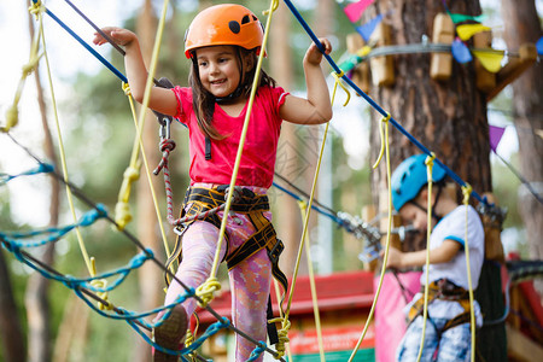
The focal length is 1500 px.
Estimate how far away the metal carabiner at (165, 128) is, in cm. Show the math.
Endpoints: (165, 117), (164, 140)
Real span ≈ 8.5 cm
Span in pixels = √((165 - 164)² + (140 - 117)²) = 23 px
Distance from the camera = focal length × real span / span in pixels = 1500 × 8.5 / 23 = 554.3 cm
